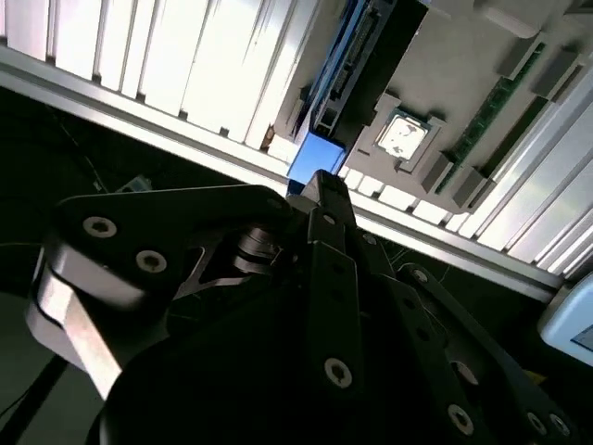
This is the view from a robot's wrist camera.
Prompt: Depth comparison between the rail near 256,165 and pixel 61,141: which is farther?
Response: I'd go with pixel 61,141.

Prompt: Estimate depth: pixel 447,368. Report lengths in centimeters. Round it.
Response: Roughly 8 centimeters from the viewpoint.

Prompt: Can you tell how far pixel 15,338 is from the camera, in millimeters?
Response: The camera is 1427 millimeters from pixel 15,338.

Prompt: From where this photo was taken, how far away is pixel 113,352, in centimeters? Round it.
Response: Depth: 7 centimeters.

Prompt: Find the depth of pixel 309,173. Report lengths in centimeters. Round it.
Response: I'd estimate 19 centimeters.

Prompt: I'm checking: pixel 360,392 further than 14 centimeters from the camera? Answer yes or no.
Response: No.

